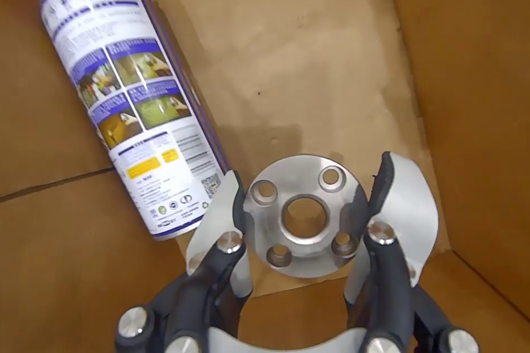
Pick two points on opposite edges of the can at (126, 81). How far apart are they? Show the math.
Real span ~ 6.0 cm
Endpoints: (83, 103), (178, 55)
Apparent span = sqrt((178 - 83)**2 + (103 - 55)**2) = 106 px
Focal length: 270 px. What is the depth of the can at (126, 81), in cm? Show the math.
Distance from the camera = focal length * real span / apparent span = 270 * 6.0 / 106 = 15.3 cm
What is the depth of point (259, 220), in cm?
12.0
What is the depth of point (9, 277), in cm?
10.3
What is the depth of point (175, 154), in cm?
15.0
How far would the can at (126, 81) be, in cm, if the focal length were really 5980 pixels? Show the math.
Distance from the camera = focal length * real span / apparent span = 5980 * 6.0 / 106 = 338.5 cm
